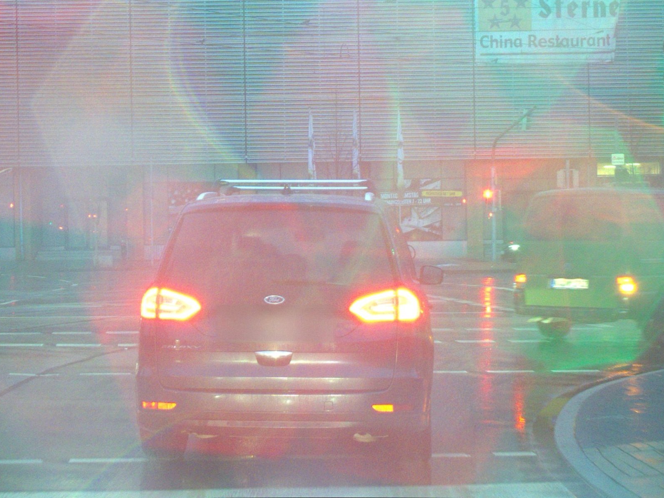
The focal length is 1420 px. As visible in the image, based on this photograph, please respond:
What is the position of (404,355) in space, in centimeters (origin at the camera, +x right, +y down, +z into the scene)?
(40, 59, 798)

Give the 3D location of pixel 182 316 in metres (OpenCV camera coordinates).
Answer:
(-0.85, 0.38, 8.07)

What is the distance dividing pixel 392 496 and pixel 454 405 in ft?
2.00

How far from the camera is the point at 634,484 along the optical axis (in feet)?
27.4

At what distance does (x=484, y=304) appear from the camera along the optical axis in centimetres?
796

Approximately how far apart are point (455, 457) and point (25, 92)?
61.5 meters

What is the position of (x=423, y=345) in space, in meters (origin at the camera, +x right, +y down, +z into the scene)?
(0.52, 0.54, 8.02)

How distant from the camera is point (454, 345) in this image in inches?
316

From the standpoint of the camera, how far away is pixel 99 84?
67.0 m

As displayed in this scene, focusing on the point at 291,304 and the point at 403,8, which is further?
the point at 403,8

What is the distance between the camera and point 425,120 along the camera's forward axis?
66.6m

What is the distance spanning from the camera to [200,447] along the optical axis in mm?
8040

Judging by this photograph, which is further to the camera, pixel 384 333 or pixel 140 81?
pixel 140 81

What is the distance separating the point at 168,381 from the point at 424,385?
4.74 ft

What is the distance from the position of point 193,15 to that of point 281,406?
2372 inches

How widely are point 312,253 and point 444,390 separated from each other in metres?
1.06

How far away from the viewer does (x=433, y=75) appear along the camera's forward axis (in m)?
66.5

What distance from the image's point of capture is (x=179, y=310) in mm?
7979

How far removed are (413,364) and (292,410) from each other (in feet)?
2.37

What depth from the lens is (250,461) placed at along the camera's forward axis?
8003 millimetres
